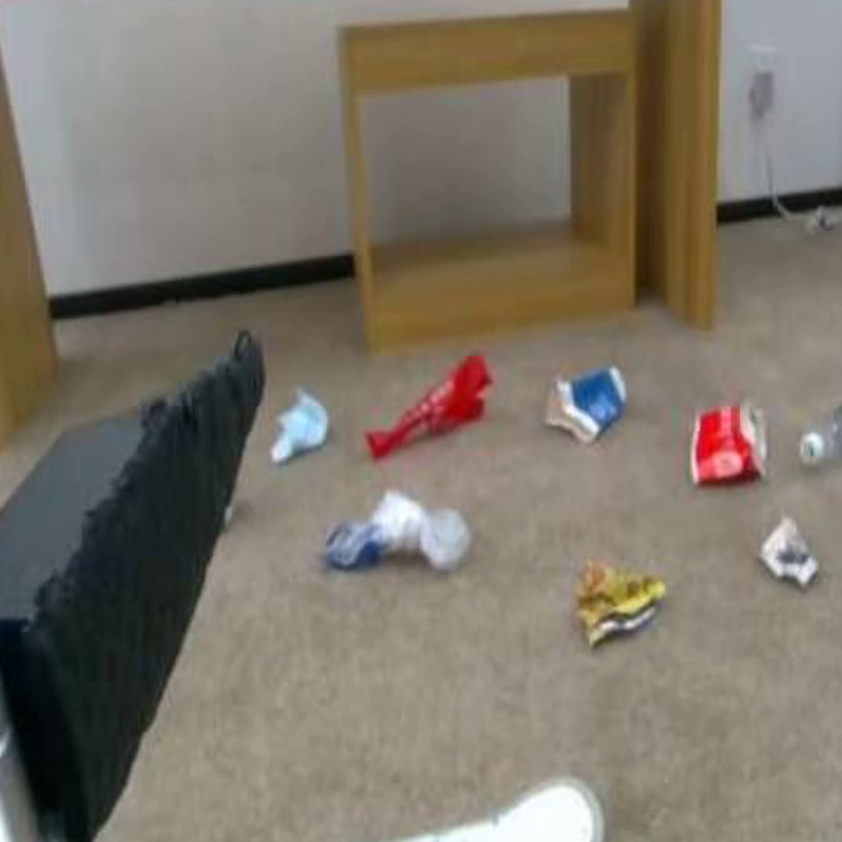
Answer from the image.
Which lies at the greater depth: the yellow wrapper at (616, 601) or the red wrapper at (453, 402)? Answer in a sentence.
Looking at the yellow wrapper at (616, 601) and the red wrapper at (453, 402), the one further back is the red wrapper.

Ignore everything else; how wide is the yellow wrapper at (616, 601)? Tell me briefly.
For the yellow wrapper at (616, 601), the width is 8.1cm.

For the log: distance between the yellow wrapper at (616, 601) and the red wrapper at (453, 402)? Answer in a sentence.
The 3D distance between the yellow wrapper at (616, 601) and the red wrapper at (453, 402) comes to 45.4cm.

